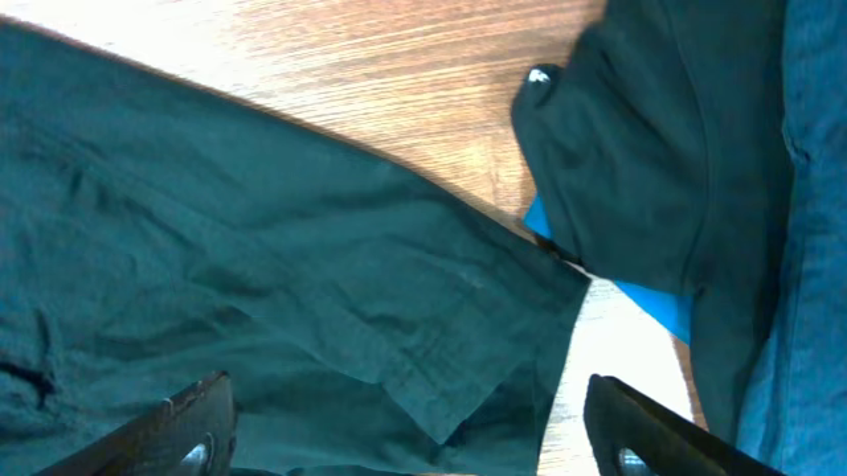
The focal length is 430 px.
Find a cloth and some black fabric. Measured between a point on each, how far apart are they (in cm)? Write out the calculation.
Cloth: pixel (221, 245), depth: about 28.1 cm
Black fabric: pixel (649, 120), depth: about 24.4 cm
Offset across the image: about 27.1 cm
Depth offset = 28.1 - 24.4 = 3.7 cm
Straight-line distance = sqrt(offset across the image^2 + depth offset^2) = sqrt(27.1^2 + 3.7^2) = 27.4 cm
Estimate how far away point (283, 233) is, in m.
0.278
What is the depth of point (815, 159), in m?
0.233
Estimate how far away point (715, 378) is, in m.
0.267
